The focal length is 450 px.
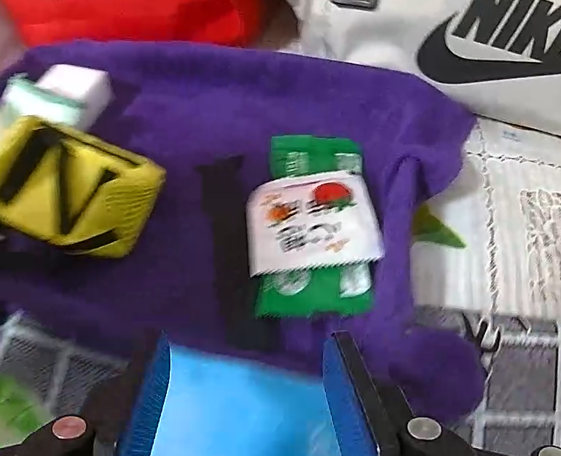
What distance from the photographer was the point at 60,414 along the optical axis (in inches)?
7.85

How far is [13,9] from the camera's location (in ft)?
1.073

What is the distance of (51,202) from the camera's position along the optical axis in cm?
23.3

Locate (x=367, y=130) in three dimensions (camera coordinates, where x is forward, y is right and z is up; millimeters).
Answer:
(281, 56, 63)

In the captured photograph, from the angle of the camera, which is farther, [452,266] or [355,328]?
[452,266]

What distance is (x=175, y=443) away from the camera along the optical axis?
13.9 centimetres

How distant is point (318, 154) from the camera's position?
275mm

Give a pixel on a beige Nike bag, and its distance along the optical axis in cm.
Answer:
[492,3], 23.2 cm

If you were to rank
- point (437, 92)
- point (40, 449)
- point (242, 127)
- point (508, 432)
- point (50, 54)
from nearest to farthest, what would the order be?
point (40, 449) → point (508, 432) → point (437, 92) → point (242, 127) → point (50, 54)

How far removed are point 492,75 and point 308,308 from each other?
0.631ft

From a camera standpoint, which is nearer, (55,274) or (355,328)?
(355,328)

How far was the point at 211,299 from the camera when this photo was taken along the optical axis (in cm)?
22.8

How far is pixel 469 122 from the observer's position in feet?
0.942

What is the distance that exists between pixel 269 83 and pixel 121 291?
0.566 feet

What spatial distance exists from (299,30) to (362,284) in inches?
8.70

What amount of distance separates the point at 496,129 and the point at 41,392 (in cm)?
33.5

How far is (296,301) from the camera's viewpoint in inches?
8.57

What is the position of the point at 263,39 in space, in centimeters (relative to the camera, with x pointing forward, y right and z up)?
(36.5, -1.3, 16.3)

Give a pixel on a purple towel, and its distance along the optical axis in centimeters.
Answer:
(208, 112), 30.9 centimeters
